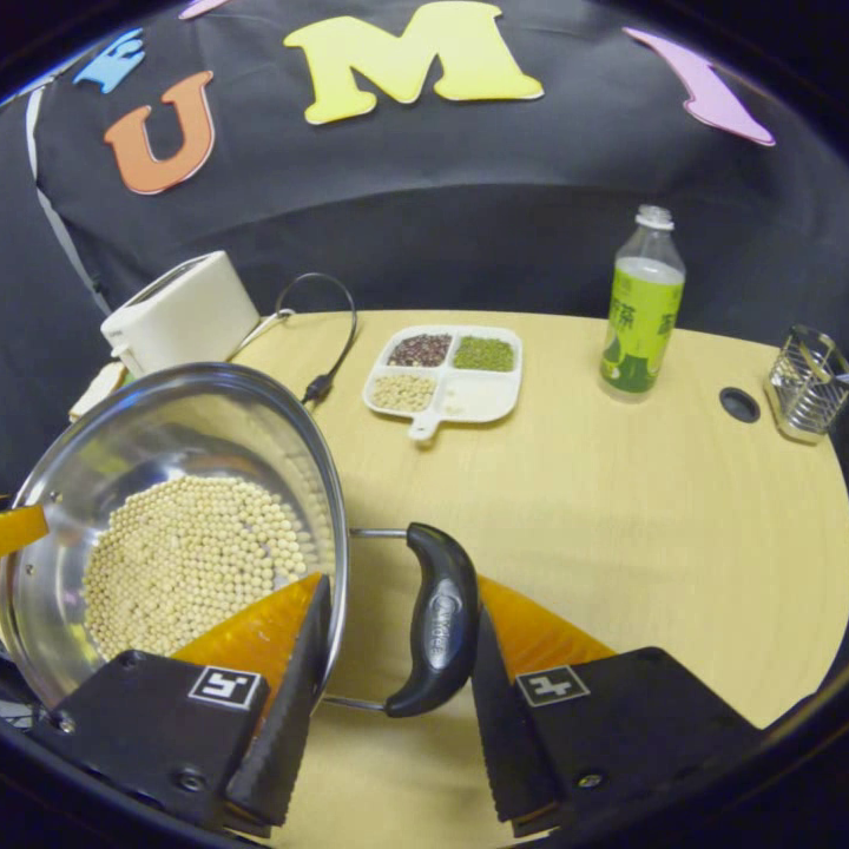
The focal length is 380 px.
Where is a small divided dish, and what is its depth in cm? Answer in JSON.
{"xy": [474, 396], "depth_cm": 36.2}
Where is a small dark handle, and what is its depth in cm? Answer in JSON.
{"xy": [443, 626], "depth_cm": 9.9}
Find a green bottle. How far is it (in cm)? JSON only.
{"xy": [647, 263], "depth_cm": 21.8}
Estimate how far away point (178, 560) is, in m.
0.192
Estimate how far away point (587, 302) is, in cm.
52.8
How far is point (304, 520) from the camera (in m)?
0.189
